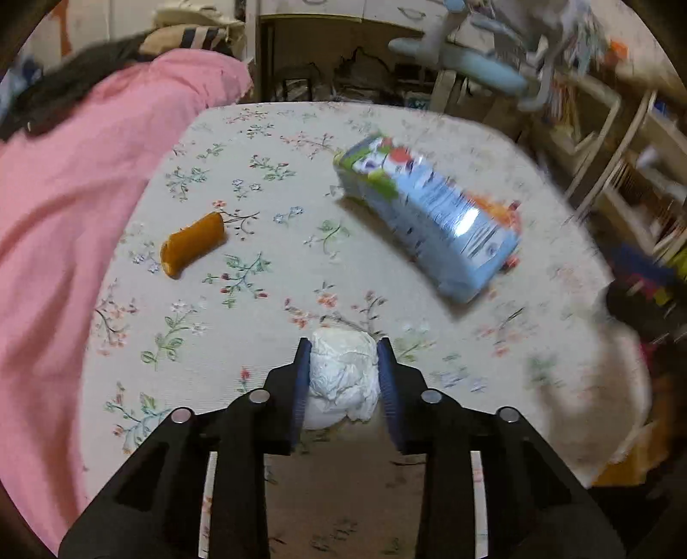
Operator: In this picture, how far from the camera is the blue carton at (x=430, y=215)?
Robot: The depth of the blue carton at (x=430, y=215) is 124 mm.
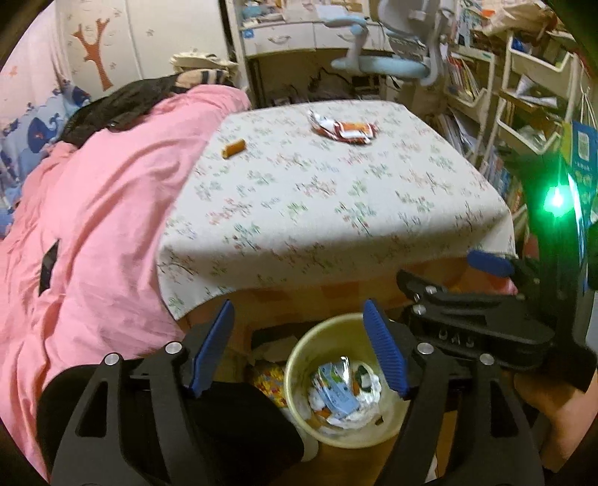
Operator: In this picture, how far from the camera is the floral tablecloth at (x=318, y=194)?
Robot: The depth of the floral tablecloth at (x=318, y=194) is 285 mm.
